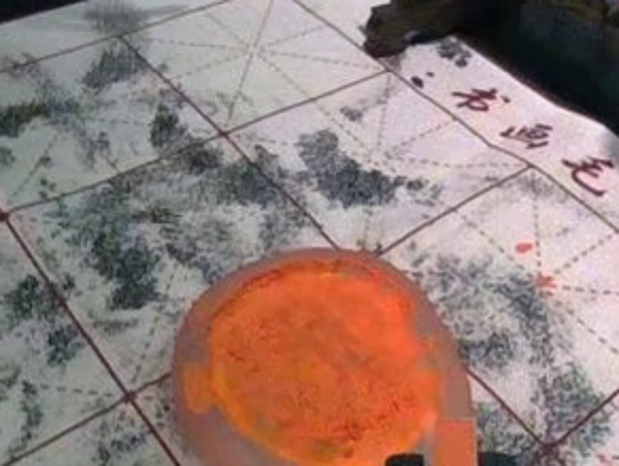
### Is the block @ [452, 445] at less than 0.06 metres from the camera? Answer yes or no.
no

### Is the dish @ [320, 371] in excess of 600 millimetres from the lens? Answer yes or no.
no

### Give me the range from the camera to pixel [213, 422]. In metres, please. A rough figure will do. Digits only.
0.26

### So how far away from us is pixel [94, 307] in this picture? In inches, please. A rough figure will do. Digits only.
12

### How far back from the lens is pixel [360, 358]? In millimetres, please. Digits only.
279

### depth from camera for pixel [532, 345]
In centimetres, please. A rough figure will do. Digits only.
30

